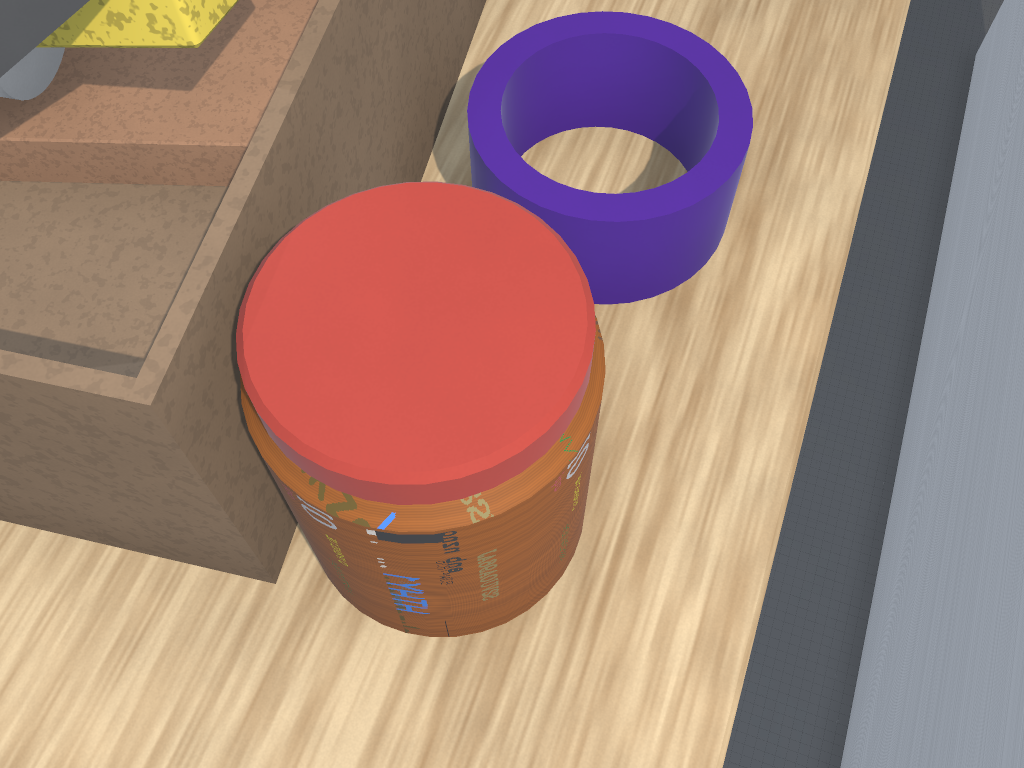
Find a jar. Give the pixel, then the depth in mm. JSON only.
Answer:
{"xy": [427, 400], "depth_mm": 211}

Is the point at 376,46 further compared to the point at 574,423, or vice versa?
the point at 376,46

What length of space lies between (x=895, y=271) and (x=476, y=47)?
1.119 metres

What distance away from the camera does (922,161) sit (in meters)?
1.494

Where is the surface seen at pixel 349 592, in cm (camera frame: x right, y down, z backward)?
(-4.7, 6.0, -28.4)

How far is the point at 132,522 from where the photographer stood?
0.286m

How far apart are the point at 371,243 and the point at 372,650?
133mm

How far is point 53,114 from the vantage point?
372 millimetres

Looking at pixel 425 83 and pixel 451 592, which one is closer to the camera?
pixel 451 592

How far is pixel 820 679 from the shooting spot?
1.119 meters

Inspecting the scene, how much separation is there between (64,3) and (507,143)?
140 millimetres

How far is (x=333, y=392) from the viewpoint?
21.2cm

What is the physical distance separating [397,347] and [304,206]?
7.3 centimetres

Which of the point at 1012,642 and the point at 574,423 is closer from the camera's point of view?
the point at 574,423

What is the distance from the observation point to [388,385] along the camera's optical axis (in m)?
0.213

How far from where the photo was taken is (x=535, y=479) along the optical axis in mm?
221

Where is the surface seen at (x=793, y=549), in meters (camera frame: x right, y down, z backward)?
(0.343, 0.201, -1.195)

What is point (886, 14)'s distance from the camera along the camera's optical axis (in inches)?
17.09
